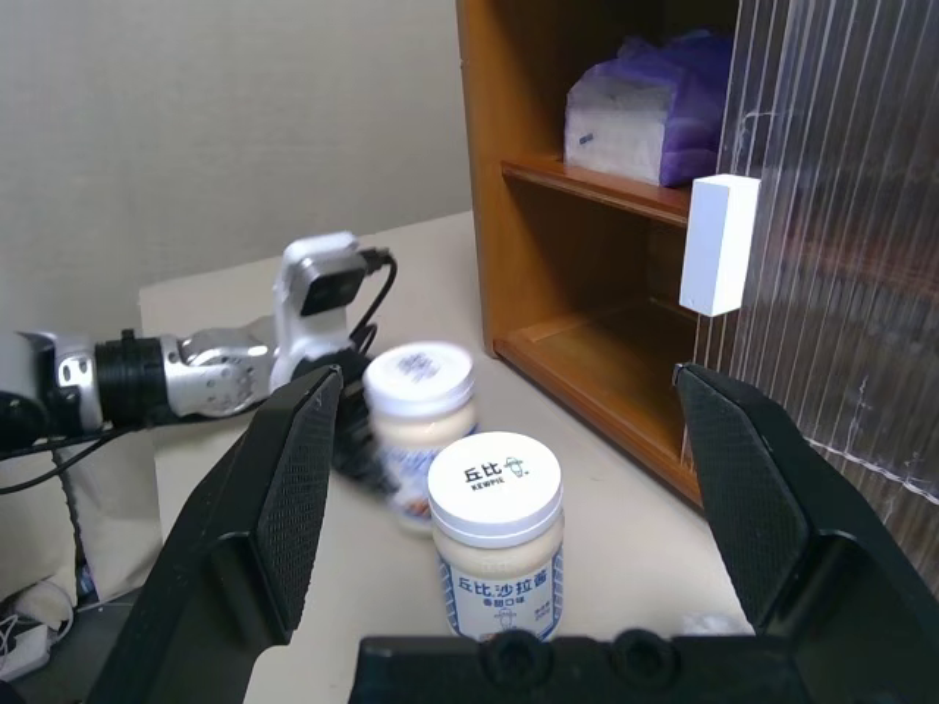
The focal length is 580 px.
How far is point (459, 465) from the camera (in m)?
0.244
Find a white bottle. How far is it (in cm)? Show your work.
Position in the image: (493, 483)
Opposite edges: (433, 536), (562, 536)
Span in pixels = 562 - 433 = 129 px
Actual span ≈ 5.2 cm
Distance = focal length × actual span / span in pixels = 580 × 5.2 / 129 = 23.4 cm
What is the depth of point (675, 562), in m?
0.298
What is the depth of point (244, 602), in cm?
7.1
